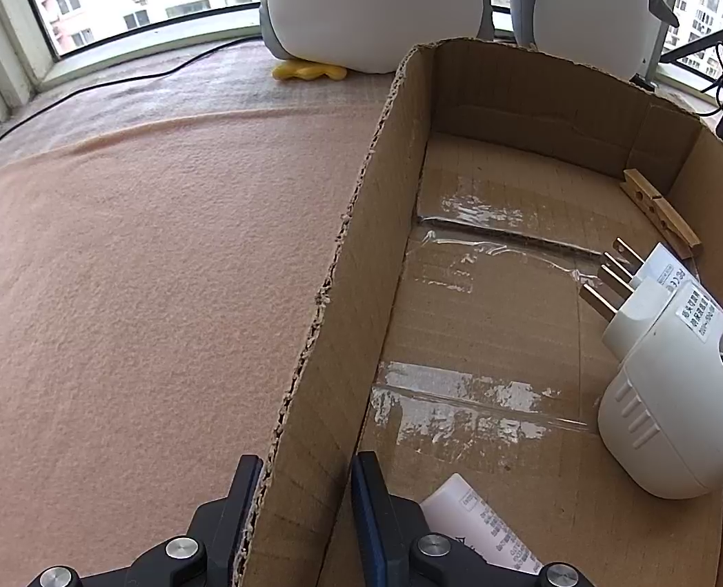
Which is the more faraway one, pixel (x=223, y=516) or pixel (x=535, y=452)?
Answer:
Pixel (x=535, y=452).
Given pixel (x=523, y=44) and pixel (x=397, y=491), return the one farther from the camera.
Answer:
Farther: pixel (x=523, y=44)
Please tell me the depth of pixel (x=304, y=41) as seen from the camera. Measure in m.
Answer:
Its depth is about 0.273 m.
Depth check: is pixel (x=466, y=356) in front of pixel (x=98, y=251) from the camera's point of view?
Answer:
Yes
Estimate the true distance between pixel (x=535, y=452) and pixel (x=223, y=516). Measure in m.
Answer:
Around 0.102 m.
